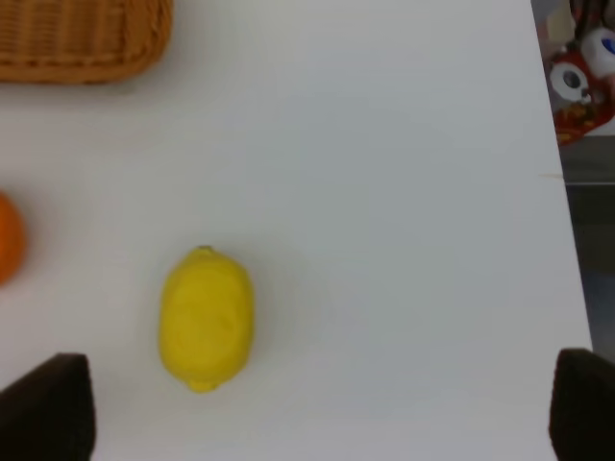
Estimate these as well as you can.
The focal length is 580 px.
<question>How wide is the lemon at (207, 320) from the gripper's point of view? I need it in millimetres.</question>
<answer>My estimate is 55 mm.</answer>
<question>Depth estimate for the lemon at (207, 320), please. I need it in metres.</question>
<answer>It's 0.336 m away.</answer>
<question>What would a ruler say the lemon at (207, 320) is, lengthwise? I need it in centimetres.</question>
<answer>Looks like 8.8 cm.</answer>
